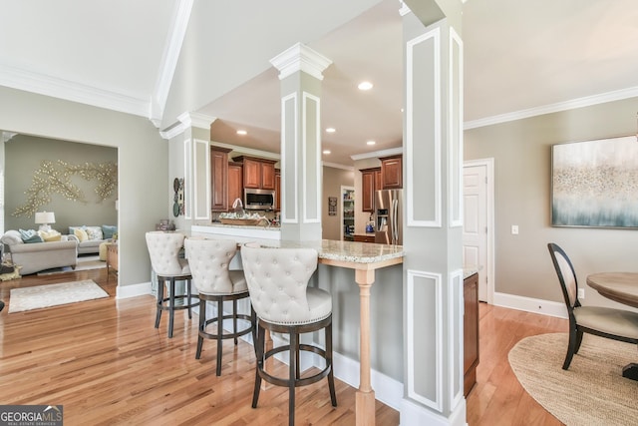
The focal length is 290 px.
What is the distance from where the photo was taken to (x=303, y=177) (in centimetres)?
238

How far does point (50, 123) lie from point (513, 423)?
575 cm

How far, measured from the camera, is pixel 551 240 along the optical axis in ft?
11.9

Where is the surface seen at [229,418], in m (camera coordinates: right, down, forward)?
(-0.55, 1.27, 1.78)

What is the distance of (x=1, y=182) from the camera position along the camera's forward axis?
670 centimetres

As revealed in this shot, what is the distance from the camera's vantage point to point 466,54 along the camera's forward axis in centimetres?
247

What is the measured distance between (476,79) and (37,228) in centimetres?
1057

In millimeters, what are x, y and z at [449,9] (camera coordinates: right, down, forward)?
(726, -1134, 1609)

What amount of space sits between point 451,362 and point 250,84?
289 centimetres

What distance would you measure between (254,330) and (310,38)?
7.72ft

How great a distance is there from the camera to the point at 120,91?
14.1 feet

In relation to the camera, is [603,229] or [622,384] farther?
[603,229]

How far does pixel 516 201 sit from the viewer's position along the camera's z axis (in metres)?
3.88

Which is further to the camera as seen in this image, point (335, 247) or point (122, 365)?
point (122, 365)

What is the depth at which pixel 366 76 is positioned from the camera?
2748mm

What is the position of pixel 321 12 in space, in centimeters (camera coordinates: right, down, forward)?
(2, -146, 211)

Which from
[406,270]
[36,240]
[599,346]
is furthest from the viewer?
[36,240]

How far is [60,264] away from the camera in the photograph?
20.2 ft

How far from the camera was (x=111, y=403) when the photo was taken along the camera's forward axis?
6.35 ft

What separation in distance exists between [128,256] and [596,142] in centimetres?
644

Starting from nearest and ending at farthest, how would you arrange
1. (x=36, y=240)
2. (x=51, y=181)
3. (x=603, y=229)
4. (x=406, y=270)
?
(x=406, y=270) < (x=603, y=229) < (x=36, y=240) < (x=51, y=181)

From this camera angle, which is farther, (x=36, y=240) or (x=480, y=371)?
(x=36, y=240)

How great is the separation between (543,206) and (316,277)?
127 inches
